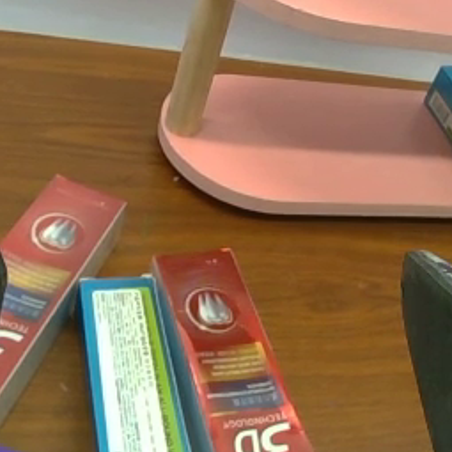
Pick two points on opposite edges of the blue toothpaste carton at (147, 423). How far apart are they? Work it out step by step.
Actual size ≈ 4.5 cm
Edge pixels: (96, 430), (181, 420)
Apparent size = √((181 - 96)² + (430 - 420)²) = 86 px
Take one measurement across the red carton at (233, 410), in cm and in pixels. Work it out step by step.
Actual size ≈ 5.9 cm
Edge pixels: (187, 422), (287, 398)
Apparent size = √((287 - 187)² + (422 - 398)²) = 103 px
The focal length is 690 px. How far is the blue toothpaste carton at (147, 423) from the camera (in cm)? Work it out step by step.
Distance from the camera = focal length · actual size / apparent size = 690 · 4.5 / 86 = 36.1 cm
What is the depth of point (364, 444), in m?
0.438
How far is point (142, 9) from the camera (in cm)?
74.9
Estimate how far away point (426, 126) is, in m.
0.703
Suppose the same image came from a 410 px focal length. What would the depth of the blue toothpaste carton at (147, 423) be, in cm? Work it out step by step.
Distance from the camera = focal length · actual size / apparent size = 410 · 4.5 / 86 = 21.5 cm
